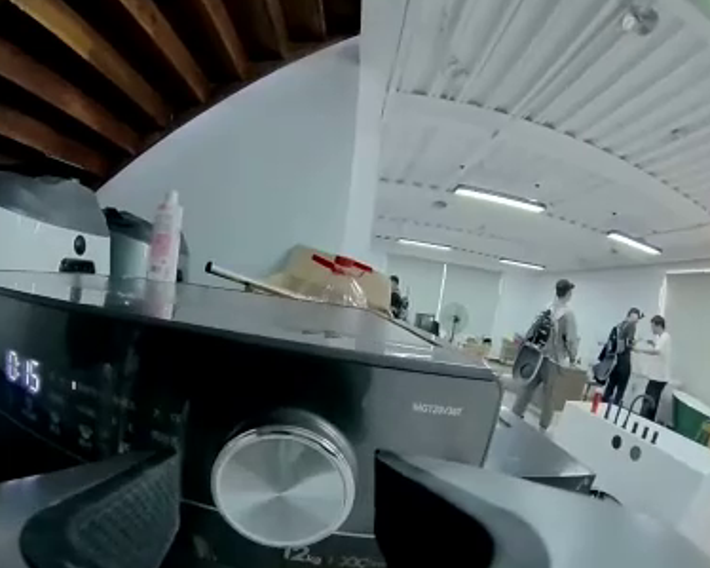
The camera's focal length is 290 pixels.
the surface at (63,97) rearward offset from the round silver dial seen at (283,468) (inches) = 27
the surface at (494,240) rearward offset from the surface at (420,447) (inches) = 209
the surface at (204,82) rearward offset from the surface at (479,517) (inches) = 52
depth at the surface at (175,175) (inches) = 58
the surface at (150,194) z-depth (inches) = 57
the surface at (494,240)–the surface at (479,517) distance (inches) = 238
